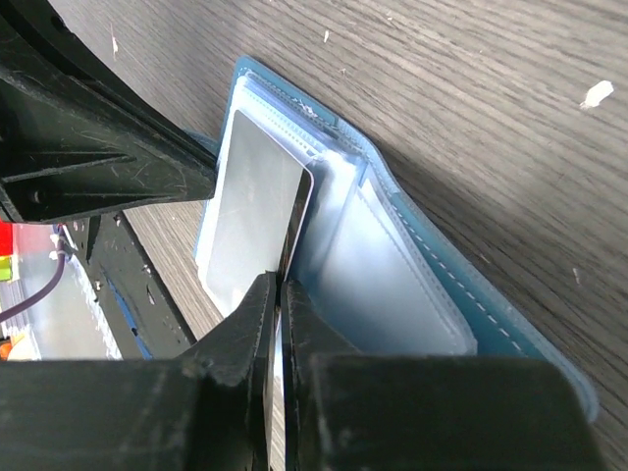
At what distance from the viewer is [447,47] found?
0.356 feet

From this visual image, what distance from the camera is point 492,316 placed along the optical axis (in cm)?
10.7

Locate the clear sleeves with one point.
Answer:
(392, 294)

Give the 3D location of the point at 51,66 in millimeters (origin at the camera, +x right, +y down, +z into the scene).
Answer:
(-89, -57, 137)

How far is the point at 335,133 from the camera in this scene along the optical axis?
0.139 metres

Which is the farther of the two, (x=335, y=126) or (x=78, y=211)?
(x=78, y=211)

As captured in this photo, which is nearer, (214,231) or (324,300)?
(324,300)

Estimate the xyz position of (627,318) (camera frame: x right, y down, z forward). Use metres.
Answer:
(0.063, 0.017, 0.089)

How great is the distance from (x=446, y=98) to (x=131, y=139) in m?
0.109

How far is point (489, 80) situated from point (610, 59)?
0.077 feet

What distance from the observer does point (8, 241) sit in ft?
2.326

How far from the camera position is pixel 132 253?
28.9cm

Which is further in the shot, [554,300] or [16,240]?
[16,240]

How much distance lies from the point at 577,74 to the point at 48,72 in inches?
5.94

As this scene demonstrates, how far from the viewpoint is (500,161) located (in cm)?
10.3

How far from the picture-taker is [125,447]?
29mm

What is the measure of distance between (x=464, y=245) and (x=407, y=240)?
0.048 feet

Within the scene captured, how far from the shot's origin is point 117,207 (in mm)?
172
